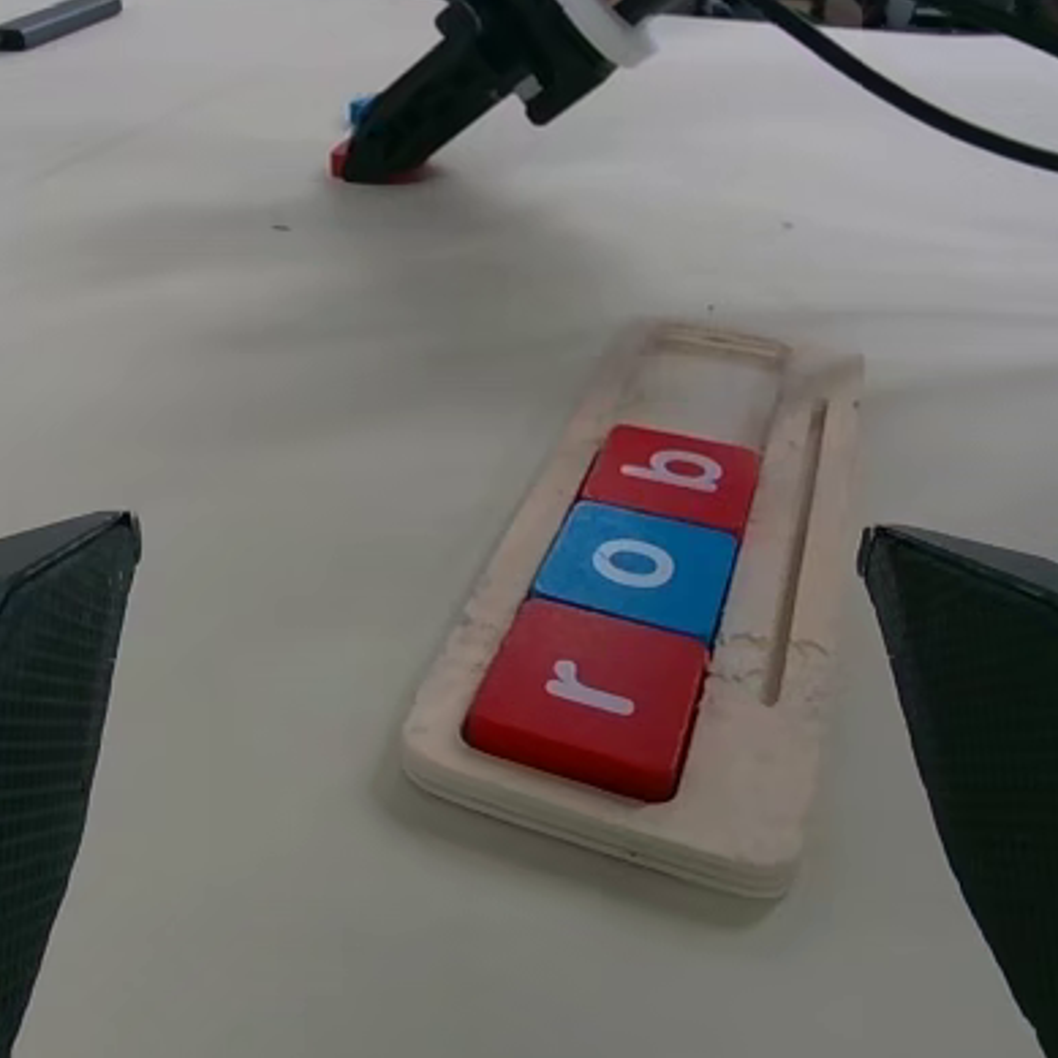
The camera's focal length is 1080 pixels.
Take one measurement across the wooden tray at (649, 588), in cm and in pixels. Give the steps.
Actual size ~ 6.9 cm
Edges: (497, 550), (834, 635)
Size in the image = sqrt((834 - 497)**2 + (635 - 550)**2) = 348 px
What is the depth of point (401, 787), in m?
0.190
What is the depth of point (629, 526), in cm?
23.0
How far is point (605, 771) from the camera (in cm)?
17.5
